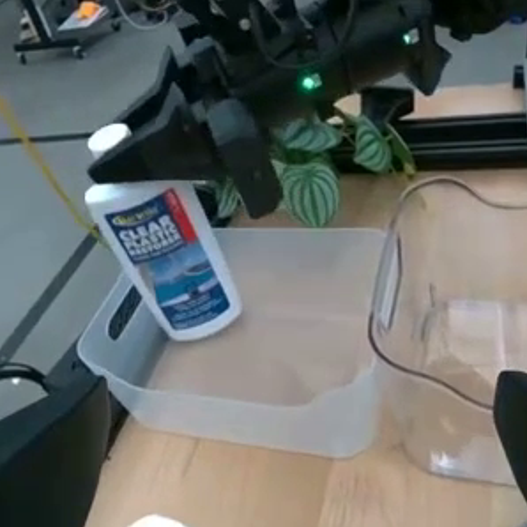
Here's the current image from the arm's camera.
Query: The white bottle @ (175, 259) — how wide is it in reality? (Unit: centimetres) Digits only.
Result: 6.7
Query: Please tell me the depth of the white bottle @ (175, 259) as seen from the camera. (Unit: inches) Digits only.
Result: 15.9
